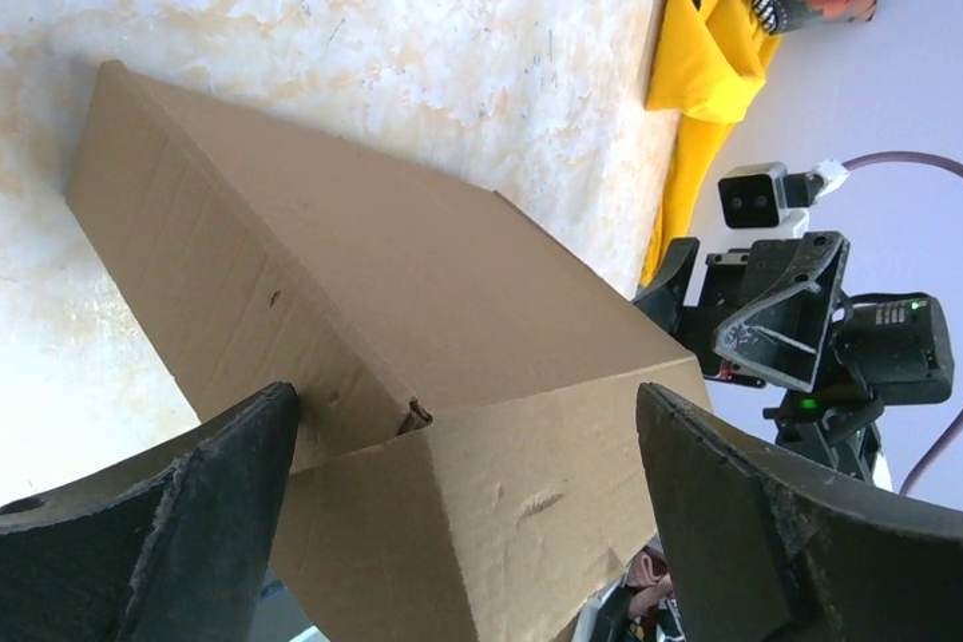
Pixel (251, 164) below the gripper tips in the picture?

No.

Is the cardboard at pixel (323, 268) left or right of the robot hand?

Left, I think.

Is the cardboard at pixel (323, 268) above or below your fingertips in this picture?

In the picture, the cardboard at pixel (323, 268) is above the fingertips.

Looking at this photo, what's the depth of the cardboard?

Around 0.157 m.

